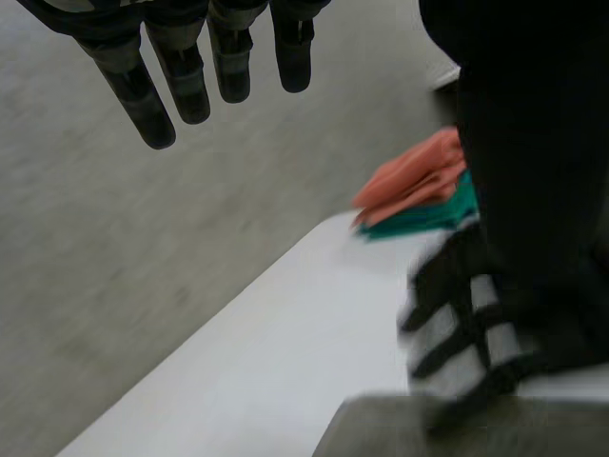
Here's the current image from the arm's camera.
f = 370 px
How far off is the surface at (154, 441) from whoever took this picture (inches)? It's roughly 16.9 in from the lens.
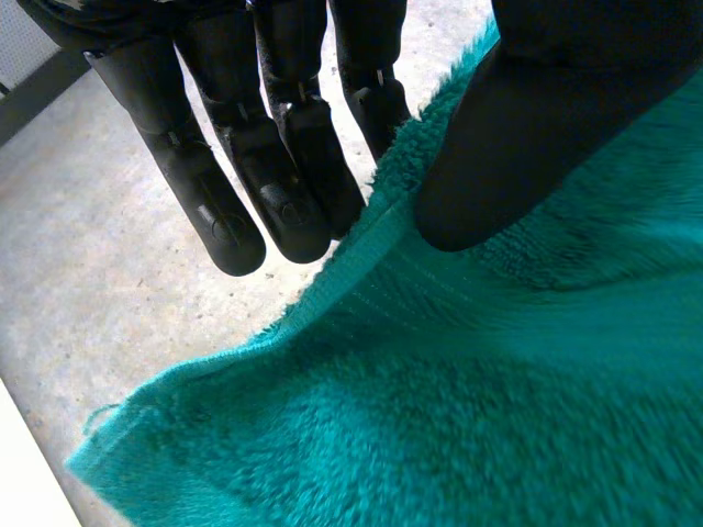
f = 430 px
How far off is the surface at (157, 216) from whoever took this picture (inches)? It's roughly 32.6 in from the lens.
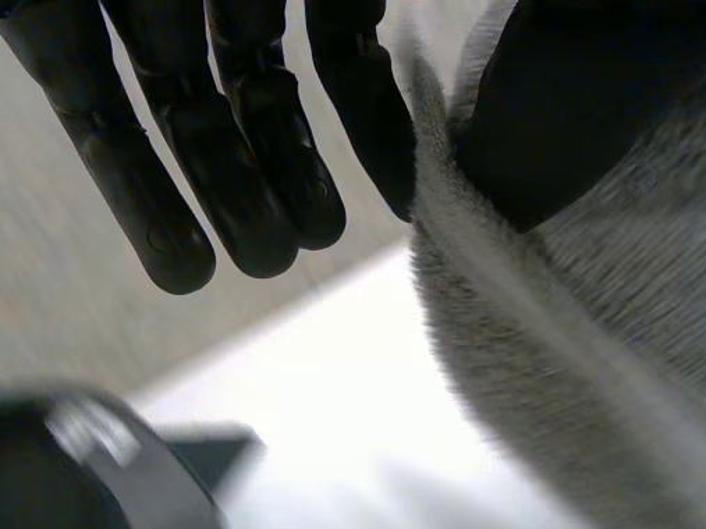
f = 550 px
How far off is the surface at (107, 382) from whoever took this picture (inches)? It's roughly 22.9 in from the lens.
